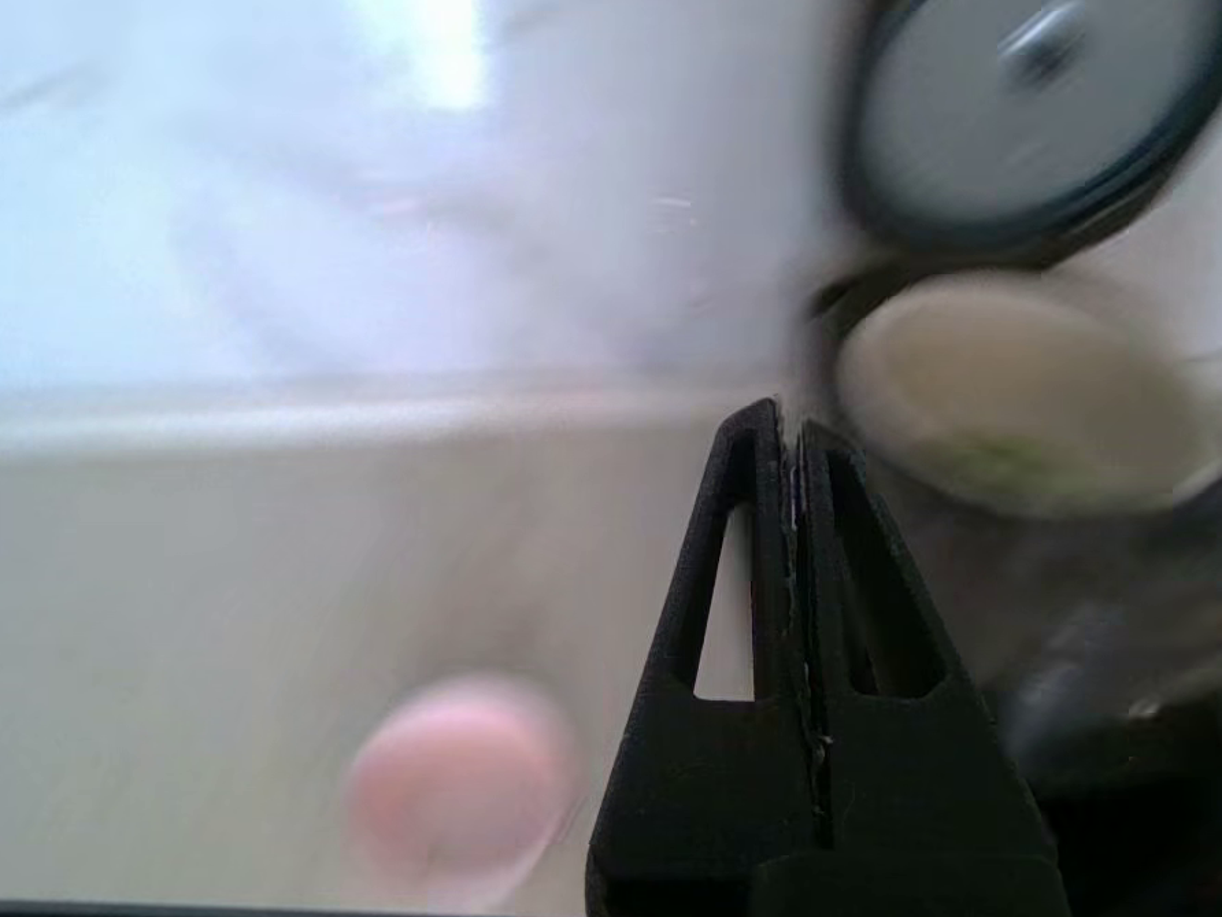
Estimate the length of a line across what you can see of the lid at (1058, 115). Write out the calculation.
Real span ≈ 23.5 cm
Edge pixels: (847, 115), (1210, 115)
Span in the image = 1210 − 847 = 363 px
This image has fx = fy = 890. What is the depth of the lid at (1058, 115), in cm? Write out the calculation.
Depth = focal length × real span ÷ span in the image = 890 × 23.5 ÷ 363 = 57.6 cm
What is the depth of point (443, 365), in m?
0.778
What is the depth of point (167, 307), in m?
0.720
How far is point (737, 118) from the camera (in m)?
0.681
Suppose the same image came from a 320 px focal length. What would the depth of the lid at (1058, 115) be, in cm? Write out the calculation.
Depth = focal length × real span ÷ span in the image = 320 × 23.5 ÷ 363 = 20.7 cm
